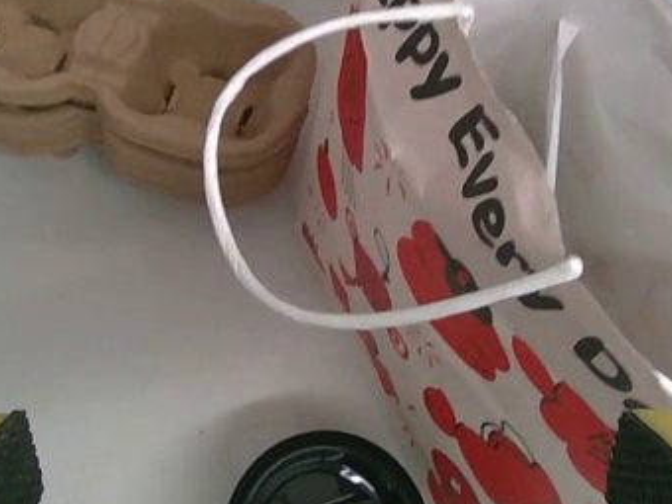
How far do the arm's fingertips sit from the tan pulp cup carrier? 39.2 cm
